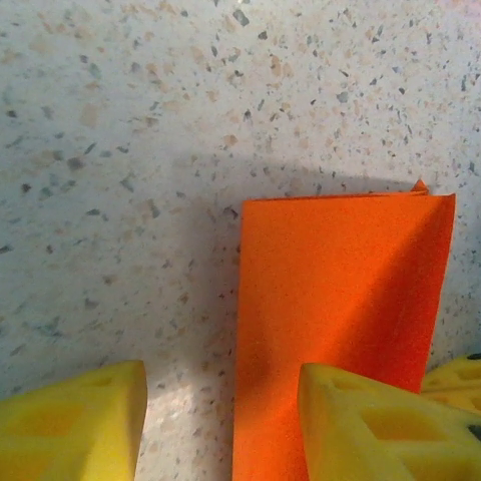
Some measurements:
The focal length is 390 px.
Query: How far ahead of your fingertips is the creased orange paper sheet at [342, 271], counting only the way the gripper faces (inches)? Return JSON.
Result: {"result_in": 1.5}
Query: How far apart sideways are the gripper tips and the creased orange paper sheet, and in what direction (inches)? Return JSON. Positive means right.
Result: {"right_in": 1.5}
